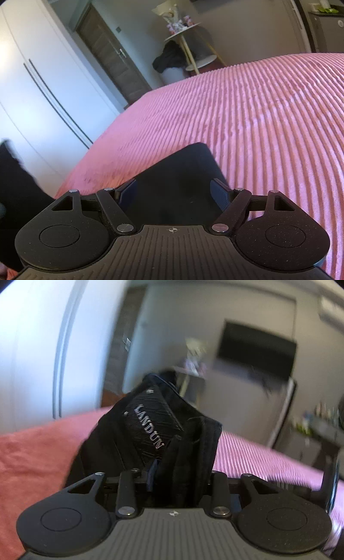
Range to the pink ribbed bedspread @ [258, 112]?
0.25 metres.
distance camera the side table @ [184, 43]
1.35 metres.
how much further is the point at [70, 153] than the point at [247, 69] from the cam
0.82 metres.
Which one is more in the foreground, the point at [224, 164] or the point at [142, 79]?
The point at [224, 164].
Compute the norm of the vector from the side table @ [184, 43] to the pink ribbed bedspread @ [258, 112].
1.44 metres.
